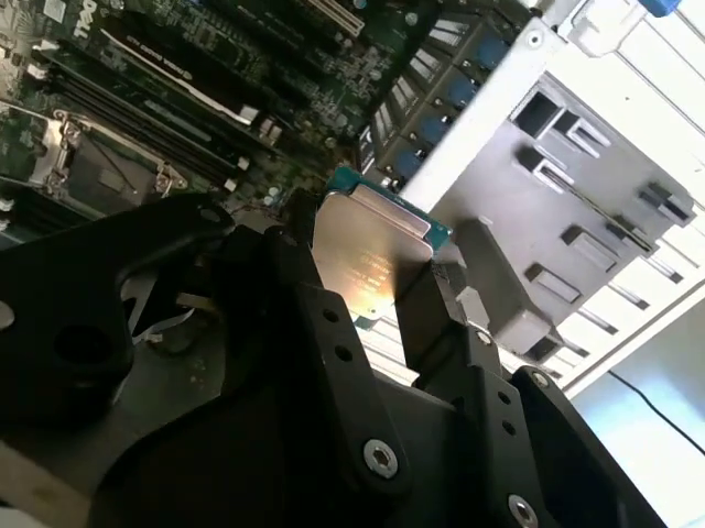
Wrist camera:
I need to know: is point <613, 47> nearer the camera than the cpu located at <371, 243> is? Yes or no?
No
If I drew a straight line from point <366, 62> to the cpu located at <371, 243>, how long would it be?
20.7 centimetres
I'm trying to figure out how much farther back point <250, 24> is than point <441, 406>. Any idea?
19.9 centimetres
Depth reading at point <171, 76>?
24.1 centimetres
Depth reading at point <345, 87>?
31.0 centimetres
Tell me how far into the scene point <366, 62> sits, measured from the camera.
30.1 centimetres
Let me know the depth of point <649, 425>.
55.9 centimetres
